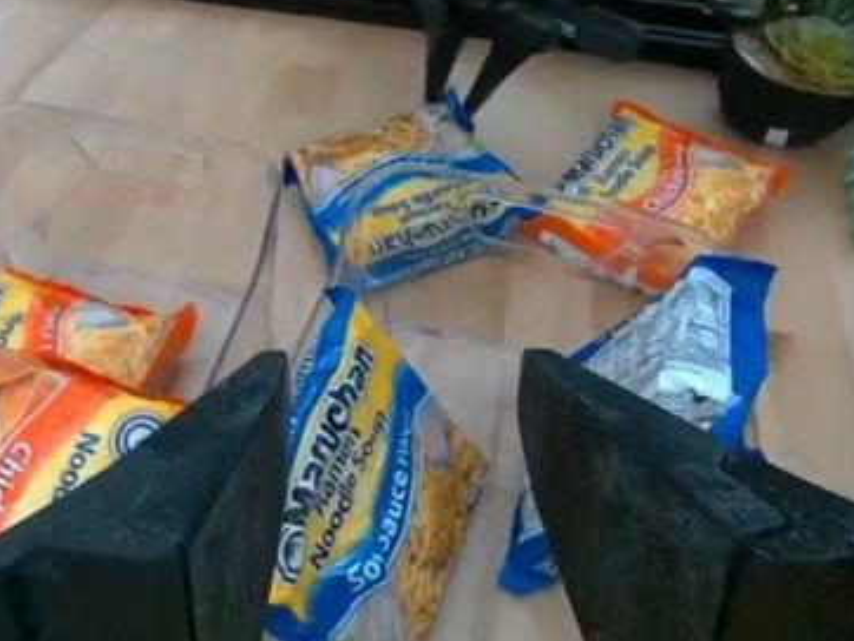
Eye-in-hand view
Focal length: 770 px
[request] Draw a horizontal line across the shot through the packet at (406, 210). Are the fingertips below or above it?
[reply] below
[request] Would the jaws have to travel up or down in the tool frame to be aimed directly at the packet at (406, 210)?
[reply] down
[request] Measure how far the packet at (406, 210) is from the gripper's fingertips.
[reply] 27.6 centimeters
